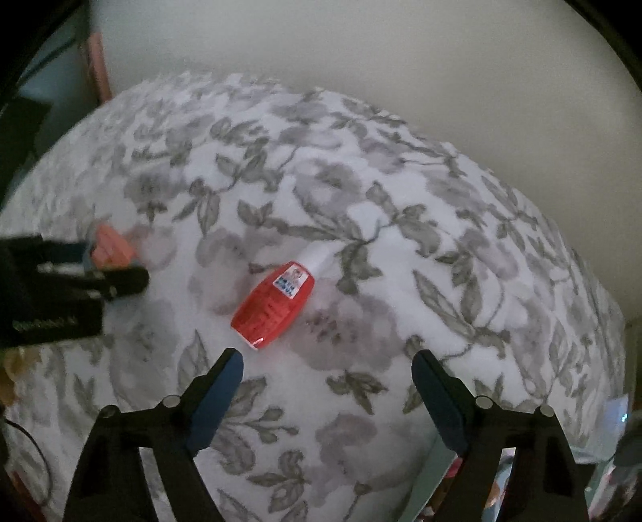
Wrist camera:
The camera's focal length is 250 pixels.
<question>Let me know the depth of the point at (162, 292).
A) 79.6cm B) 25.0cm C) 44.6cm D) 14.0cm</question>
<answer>D</answer>
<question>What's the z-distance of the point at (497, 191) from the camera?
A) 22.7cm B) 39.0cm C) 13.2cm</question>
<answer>A</answer>
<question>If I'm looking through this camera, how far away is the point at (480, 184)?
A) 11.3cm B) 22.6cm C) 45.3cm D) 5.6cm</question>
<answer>B</answer>
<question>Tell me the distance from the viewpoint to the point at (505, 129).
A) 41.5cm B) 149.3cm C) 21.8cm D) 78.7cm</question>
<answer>C</answer>
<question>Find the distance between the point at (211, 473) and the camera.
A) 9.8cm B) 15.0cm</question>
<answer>A</answer>
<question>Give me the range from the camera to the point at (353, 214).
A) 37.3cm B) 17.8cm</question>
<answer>B</answer>
